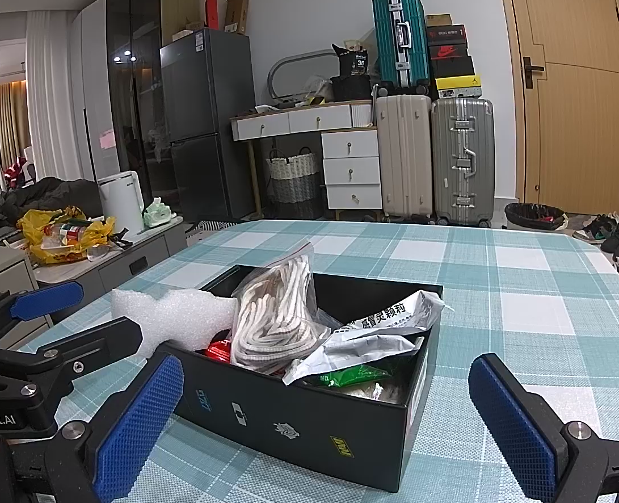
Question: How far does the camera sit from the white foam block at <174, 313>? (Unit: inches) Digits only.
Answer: 7.7

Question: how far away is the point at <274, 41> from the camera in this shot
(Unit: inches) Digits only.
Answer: 89.3

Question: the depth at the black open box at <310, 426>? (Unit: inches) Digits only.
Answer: 6.3

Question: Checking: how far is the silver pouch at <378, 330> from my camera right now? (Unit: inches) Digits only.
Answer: 6.8

